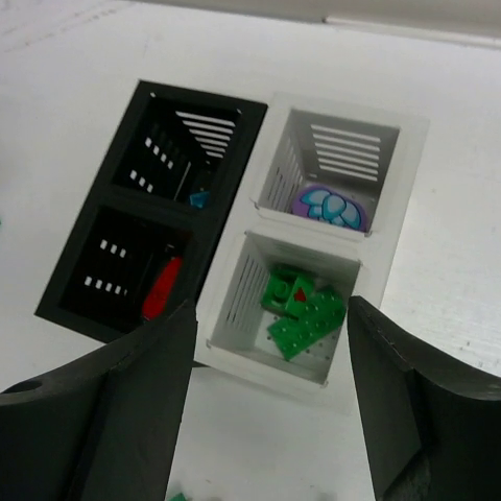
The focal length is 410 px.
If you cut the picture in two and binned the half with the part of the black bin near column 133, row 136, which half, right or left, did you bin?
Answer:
left
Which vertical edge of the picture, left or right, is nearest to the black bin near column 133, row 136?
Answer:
left
